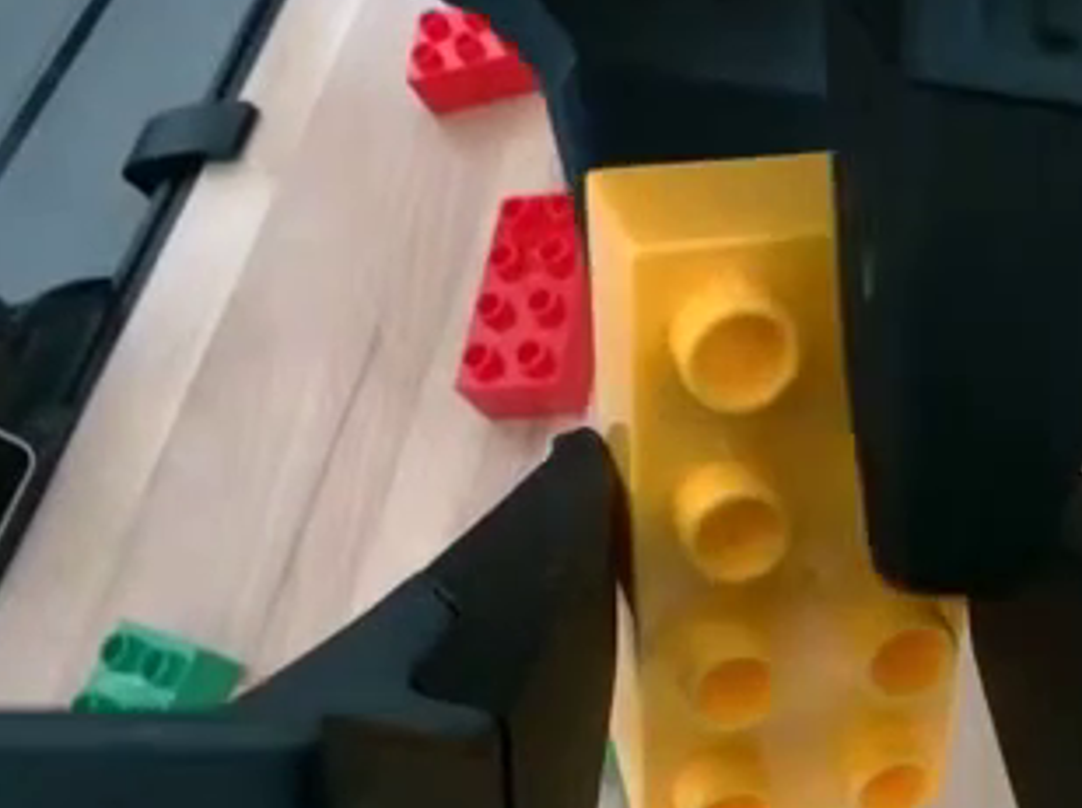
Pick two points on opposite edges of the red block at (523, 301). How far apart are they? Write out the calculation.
Actual size ≈ 6.3 cm
Endpoints: (523, 197), (523, 414)
Size in the image = 414 − 197 = 217 px
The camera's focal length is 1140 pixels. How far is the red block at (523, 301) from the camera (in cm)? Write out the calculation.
Distance = focal length × actual size / size in the image = 1140 × 6.3 / 217 = 33.1 cm
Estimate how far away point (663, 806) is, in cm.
10.1
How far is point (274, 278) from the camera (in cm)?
38.5
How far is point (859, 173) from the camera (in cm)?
7.5
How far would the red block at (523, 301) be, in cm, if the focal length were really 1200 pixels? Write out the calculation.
Distance = focal length × actual size / size in the image = 1200 × 6.3 / 217 = 34.8 cm
